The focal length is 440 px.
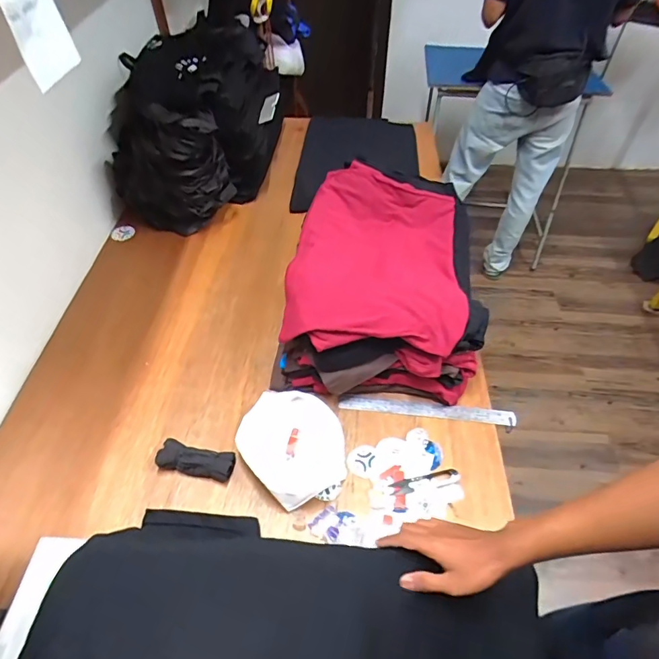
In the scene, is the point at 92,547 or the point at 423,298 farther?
the point at 423,298

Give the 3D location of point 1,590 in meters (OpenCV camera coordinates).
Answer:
(-0.468, 0.372, 0.630)

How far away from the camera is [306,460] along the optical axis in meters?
0.756

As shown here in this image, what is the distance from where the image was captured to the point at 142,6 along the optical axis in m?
1.223

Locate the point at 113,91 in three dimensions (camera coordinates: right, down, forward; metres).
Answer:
(-0.552, -0.607, 1.131)

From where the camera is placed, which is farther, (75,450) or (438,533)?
(75,450)

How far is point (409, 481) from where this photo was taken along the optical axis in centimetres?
74.8

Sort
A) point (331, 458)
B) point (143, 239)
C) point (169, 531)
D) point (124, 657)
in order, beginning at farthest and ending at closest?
point (143, 239)
point (331, 458)
point (169, 531)
point (124, 657)

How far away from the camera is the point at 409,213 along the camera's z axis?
1.025 meters

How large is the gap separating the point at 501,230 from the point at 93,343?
197.1cm

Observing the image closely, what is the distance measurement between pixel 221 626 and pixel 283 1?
2.059 metres

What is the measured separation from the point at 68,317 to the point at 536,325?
186.5 cm

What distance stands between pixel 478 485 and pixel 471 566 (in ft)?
0.732

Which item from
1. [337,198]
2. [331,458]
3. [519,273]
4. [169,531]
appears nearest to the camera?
[169,531]

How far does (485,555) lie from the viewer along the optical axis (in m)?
0.530

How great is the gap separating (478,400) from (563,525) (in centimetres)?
36.2

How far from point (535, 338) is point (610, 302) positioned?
0.555 meters

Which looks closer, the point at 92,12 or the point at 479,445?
the point at 479,445

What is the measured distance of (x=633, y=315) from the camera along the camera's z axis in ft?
7.034

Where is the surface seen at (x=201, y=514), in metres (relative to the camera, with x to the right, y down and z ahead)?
(-0.203, 0.293, 0.701)

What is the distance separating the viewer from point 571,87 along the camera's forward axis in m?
1.729

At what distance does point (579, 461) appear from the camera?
1.620 meters

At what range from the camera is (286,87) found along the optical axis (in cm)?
194.2
